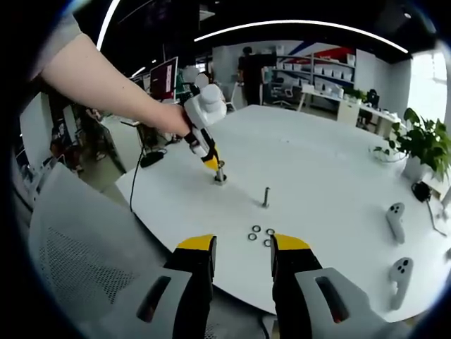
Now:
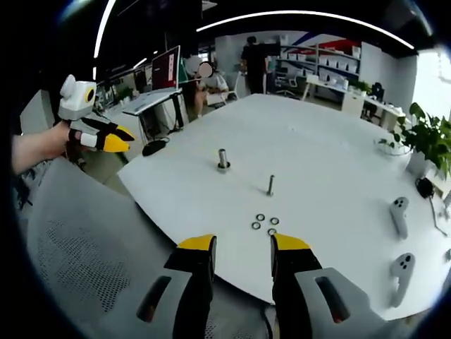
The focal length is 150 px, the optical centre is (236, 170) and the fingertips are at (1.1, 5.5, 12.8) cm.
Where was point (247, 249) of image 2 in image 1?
[244, 259]
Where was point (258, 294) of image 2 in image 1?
[256, 302]
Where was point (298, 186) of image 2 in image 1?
[293, 196]
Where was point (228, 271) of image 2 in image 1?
[226, 281]
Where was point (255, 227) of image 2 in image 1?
[251, 238]
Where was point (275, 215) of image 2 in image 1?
[271, 226]
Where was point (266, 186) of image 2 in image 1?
[262, 198]
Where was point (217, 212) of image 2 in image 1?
[214, 224]
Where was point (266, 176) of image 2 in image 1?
[261, 187]
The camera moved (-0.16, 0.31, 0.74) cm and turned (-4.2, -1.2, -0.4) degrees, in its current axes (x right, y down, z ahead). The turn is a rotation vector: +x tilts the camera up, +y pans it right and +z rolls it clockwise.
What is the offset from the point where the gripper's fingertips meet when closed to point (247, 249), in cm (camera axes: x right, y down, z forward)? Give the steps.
In image 1: (244, 259)
Lens distortion: too large to triangulate
Depth ≈ 23.9 cm
Right of the camera ≈ 2.0 cm
Down from the camera ≈ 14.2 cm
From the fingertips = (right, down, depth) - fingertips = (2.0, 14.2, 23.9) - (1.1, 5.5, 12.8) = (0.9, 8.7, 11.1) cm
Between the fingers? no
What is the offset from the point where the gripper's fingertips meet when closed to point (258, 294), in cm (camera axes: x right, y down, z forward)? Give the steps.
In image 1: (256, 302)
Lens distortion: too large to triangulate
Depth ≈ 17.4 cm
Right of the camera ≈ 3.5 cm
Down from the camera ≈ 19.6 cm
From the fingertips = (right, down, depth) - fingertips = (3.5, 19.6, 17.4) - (1.1, 5.5, 12.8) = (2.4, 14.1, 4.6) cm
Between the fingers? no
